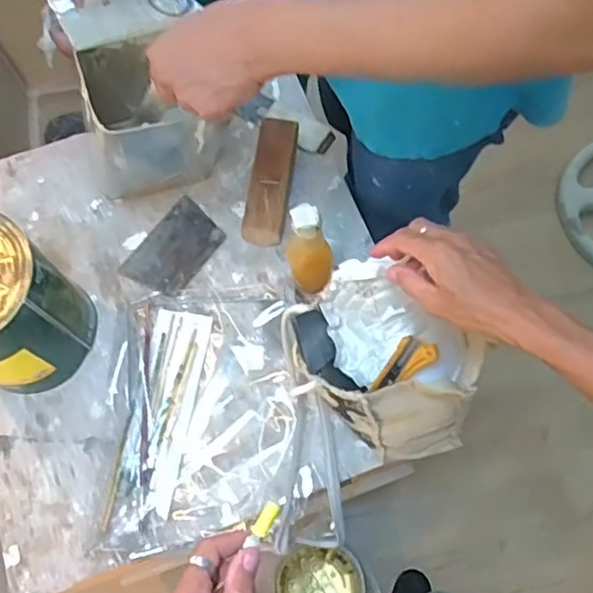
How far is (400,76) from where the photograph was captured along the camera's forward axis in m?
0.460

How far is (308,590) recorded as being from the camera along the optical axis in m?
1.097

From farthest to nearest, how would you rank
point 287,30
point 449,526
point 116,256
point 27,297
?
point 449,526
point 116,256
point 27,297
point 287,30

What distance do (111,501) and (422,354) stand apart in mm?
415

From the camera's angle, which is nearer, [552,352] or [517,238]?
[552,352]

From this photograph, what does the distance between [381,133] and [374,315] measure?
0.207 m

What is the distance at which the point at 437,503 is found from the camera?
51.07 inches

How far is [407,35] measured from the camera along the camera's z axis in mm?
441

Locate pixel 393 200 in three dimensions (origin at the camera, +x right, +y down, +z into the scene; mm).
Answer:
(127, -125, 794)

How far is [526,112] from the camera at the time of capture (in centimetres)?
67.5

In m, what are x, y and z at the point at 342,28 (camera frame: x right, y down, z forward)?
(0.034, -0.202, 0.457)

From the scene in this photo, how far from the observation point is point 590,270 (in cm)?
150.9

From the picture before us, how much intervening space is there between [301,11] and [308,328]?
31.3 centimetres

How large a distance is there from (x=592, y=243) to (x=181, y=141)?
1.088 m

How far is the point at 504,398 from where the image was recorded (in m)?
1.294

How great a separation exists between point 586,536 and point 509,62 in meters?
1.154

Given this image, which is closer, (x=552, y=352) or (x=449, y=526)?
(x=552, y=352)

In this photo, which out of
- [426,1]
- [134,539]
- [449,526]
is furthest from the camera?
[449,526]

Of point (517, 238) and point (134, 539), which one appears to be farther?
point (517, 238)

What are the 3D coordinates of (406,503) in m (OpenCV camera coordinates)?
(0.235, 0.442, 1.294)

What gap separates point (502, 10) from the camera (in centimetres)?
40.2

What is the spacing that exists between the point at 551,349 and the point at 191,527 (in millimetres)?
482

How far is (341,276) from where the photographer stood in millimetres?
663
